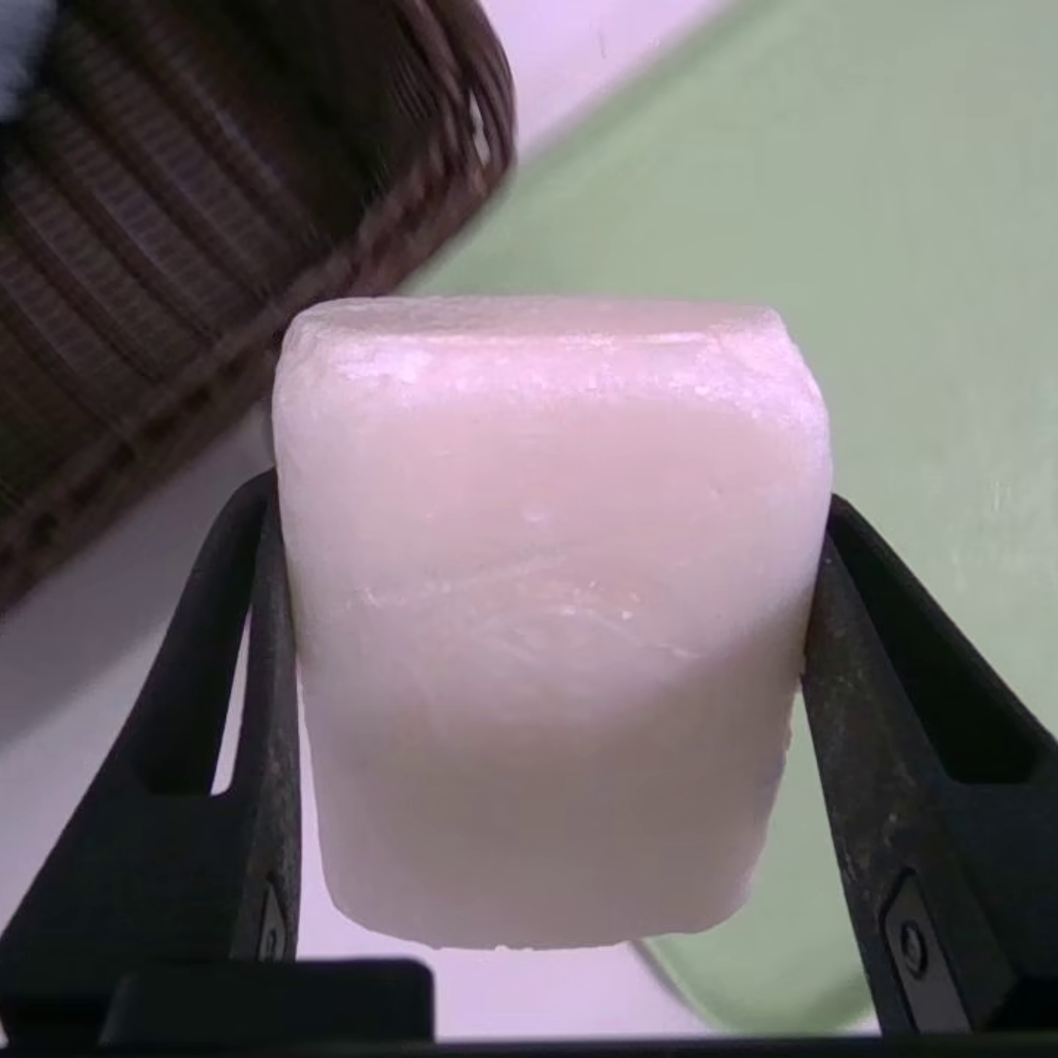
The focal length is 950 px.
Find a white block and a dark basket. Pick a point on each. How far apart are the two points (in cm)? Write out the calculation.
White block: at (553, 453), depth ~ 10.3 cm
Dark basket: at (266, 144), depth ~ 29.9 cm
Offset in the image plane ~ 13.6 cm
Depth offset = 29.9 - 10.3 = 19.6 cm
Distance = sqrt(offset in the image plane**2 + depth offset**2) = sqrt(13.6**2 + 19.6**2) = 23.9 cm
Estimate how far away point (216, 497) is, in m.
0.311
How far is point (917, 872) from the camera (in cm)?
8.4
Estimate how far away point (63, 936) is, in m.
0.071
